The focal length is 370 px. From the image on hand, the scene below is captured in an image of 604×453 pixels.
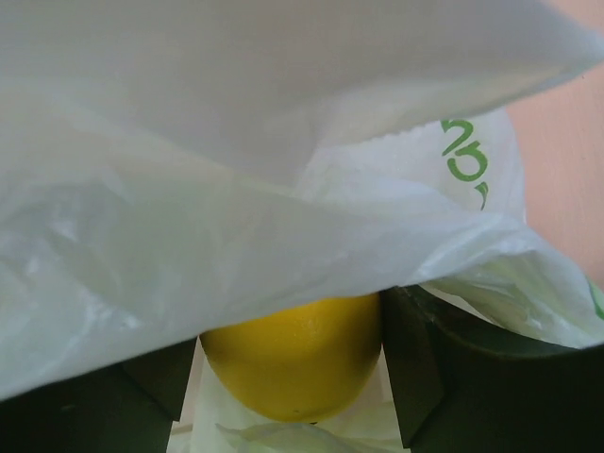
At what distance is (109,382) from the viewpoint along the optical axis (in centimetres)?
7.6

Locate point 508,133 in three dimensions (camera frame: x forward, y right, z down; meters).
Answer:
(0.180, 0.100, -0.048)

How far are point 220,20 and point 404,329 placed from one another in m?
0.14

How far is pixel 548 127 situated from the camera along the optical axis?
18.4 centimetres

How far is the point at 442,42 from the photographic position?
0.17 meters

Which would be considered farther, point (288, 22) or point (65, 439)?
point (288, 22)

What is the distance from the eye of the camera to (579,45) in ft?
0.60

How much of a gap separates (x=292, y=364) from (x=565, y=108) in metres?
0.19

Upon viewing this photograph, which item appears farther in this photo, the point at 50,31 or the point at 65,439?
the point at 50,31

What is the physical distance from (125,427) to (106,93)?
0.409 feet

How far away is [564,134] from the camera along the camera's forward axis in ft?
0.61

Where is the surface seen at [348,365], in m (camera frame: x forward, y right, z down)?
(0.115, 0.014, 0.042)

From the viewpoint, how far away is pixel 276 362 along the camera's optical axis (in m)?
0.11

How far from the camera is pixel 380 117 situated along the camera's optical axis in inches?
6.41

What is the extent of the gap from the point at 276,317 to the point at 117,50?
0.418ft

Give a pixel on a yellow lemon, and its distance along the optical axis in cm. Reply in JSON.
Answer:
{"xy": [292, 363], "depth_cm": 10.9}

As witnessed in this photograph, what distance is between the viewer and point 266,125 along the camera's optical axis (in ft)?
0.50

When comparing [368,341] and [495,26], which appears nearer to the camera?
[368,341]
